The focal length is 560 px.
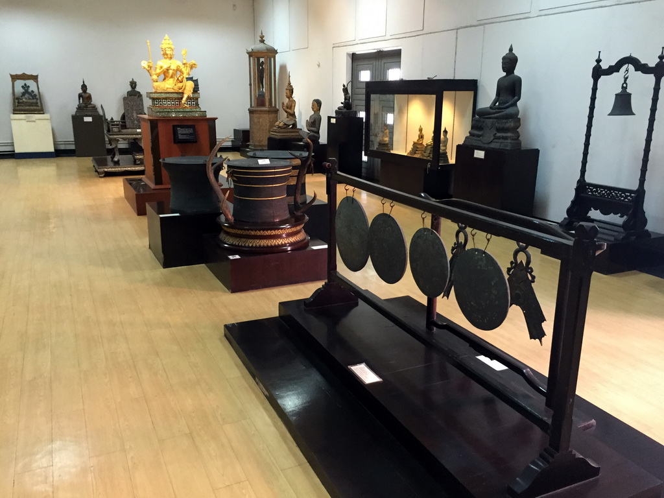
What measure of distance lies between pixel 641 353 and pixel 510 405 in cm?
171

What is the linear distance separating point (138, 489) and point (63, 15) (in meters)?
13.0

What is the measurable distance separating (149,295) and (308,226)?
1674 mm

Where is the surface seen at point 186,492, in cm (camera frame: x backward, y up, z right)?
(-205, -90, -54)

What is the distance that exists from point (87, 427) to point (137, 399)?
277 mm

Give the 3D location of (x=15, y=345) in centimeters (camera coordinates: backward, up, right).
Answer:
(-322, -56, -183)

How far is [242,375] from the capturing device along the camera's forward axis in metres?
2.91

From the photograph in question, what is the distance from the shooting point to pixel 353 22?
9453 millimetres

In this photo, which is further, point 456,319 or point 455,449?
point 456,319

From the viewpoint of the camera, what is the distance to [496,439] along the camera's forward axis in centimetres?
205

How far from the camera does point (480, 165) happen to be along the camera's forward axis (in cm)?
620

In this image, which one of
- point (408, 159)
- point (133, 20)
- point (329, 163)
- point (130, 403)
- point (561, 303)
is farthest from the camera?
point (133, 20)

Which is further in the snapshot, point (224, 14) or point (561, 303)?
point (224, 14)

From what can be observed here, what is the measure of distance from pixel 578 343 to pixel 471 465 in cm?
57

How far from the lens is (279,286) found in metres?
4.26

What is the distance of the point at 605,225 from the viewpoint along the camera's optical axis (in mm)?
5031

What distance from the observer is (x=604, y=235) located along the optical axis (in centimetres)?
478

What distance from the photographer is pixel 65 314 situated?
3.69m

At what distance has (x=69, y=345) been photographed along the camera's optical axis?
3.23 meters

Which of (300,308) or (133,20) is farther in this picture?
(133,20)

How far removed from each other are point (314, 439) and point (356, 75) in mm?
8404

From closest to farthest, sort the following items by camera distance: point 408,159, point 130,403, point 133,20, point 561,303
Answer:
1. point 561,303
2. point 130,403
3. point 408,159
4. point 133,20

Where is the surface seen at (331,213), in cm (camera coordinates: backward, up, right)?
(-319, 21, 0)
